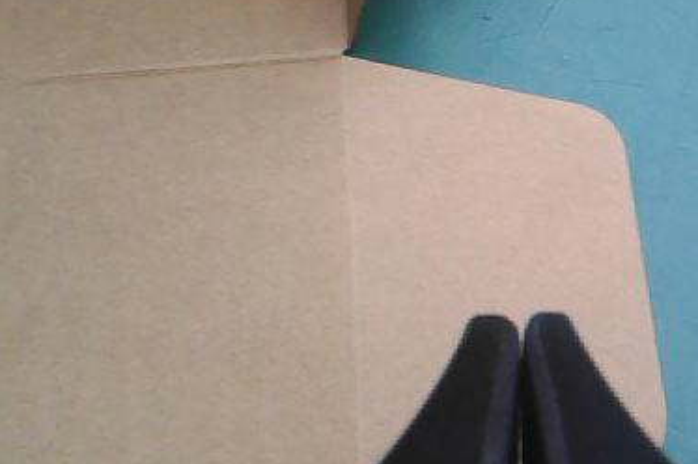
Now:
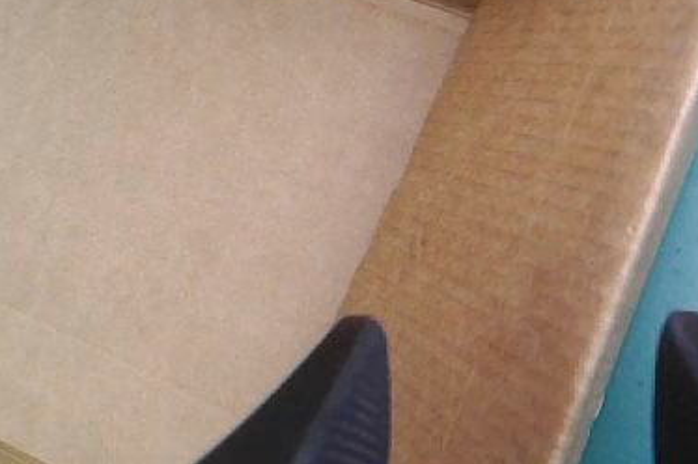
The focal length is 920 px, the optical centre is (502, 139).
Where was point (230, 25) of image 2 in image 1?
out of view
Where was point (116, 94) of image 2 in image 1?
out of view
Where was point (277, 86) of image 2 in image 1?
out of view
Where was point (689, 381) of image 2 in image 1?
on the gripper
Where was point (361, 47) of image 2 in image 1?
out of view
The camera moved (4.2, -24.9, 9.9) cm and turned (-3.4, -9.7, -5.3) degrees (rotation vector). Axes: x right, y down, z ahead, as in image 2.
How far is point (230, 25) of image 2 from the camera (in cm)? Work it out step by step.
Same point in image 1: out of view, so can't triangulate
Depth: about 31.5 cm
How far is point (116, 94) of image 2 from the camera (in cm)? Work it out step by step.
Same point in image 1: out of view, so can't triangulate
Depth: about 31.5 cm
